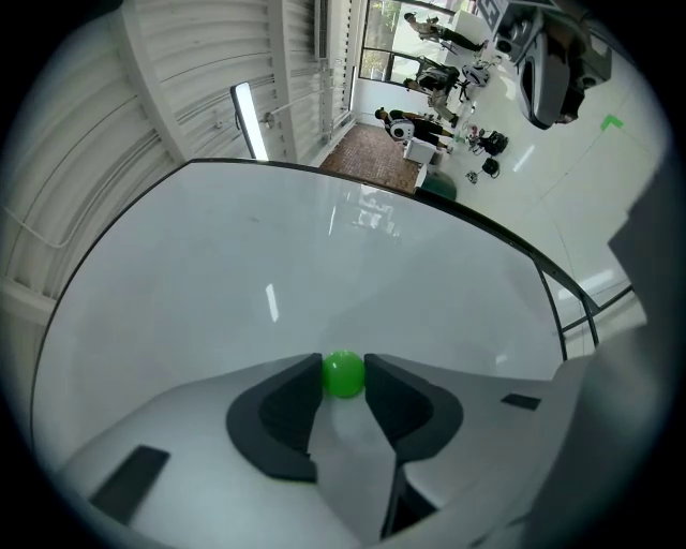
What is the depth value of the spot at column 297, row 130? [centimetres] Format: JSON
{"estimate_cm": 284}
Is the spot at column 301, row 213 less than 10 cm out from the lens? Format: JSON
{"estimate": false}
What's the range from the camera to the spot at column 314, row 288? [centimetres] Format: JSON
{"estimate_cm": 18}
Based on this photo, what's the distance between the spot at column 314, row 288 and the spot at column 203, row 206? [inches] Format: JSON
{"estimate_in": 11}
